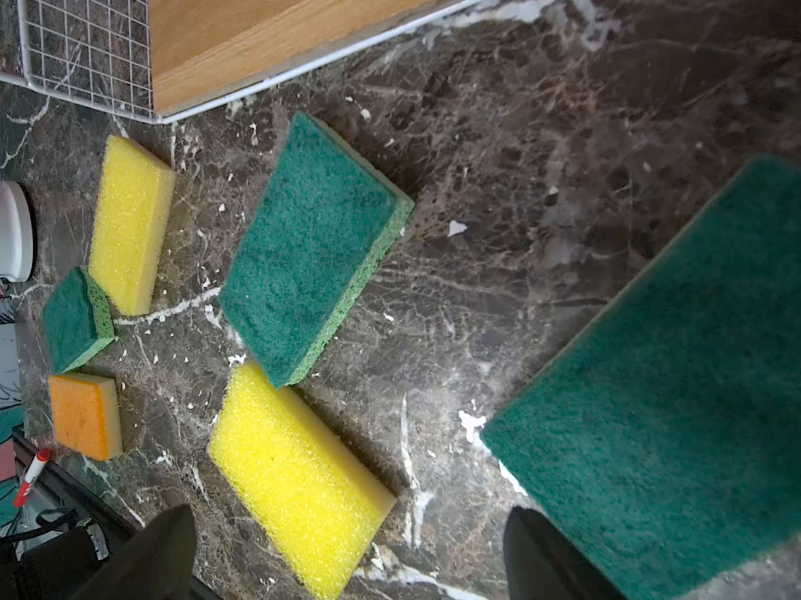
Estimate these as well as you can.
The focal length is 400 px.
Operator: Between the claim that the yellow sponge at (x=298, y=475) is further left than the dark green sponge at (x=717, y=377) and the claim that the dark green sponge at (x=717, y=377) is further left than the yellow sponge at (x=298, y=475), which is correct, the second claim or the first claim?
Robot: the first claim
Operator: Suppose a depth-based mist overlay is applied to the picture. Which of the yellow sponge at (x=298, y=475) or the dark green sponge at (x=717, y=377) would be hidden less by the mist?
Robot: the dark green sponge
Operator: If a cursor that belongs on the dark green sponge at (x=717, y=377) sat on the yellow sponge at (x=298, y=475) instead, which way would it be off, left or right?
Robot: left
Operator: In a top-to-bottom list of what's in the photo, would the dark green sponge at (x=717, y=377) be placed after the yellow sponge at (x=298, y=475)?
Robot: no
